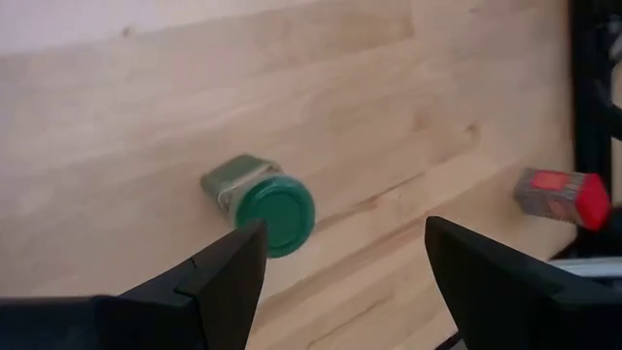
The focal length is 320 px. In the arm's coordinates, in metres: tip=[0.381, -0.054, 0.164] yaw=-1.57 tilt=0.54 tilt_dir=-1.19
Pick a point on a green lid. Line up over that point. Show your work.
Green lid: at (277, 200)
Going straight down, the gripper lands at: (274, 198)
Offset right in the picture: about 0.002 m
Offset up in the picture: about -0.001 m
Picture right, in the arm's axes = (cos(yaw), sin(yaw)) = (cos(-1.57), sin(-1.57)) = (0.001, -1.000)
Picture up, in the arm's axes = (-sin(yaw), cos(yaw)) = (1.000, 0.001)
Move = offset right * picture right + offset up * picture up = 0.002 * (0.001, -1.000) + (-0.001) * (1.000, 0.001) = (-0.001, -0.002) m
Goal = tip + move = (0.381, -0.054) + (-0.001, -0.002) = (0.380, -0.056) m
Length of the move = sqrt((-0.001)^2 + (-0.002)^2) = 0.002 m
Lined up already (within 0.02 m)? 0.002 < 0.02, so yes
